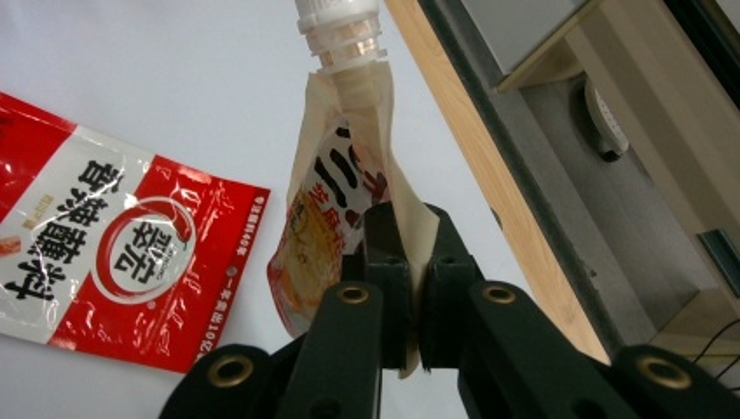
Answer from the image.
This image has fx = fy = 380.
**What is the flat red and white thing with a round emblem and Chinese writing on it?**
A packet, apparently of seasoning

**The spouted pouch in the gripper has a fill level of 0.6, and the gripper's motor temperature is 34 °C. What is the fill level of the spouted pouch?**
0.6

**Which one is closer up, the point at (x=735, y=276) or the point at (x=587, y=301)?**
the point at (x=735, y=276)

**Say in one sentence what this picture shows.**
A black gripper holds a cream-coloured pouch with a white cap above a white table, with a red and white packet lying to the left.

**Find the distance between the pouch at (x=337, y=227) and the camera. I need it in inches. Round it.**
6 inches

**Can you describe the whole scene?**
A black two-jawed gripper is pinching a capped pouch with colourful printing over a white tabletop. A red and white packet with Chinese writing lies flat on the left. On the right, past the table's wood-coloured edge, there is a grey floor area with beige furniture-like panels and some dark cables.

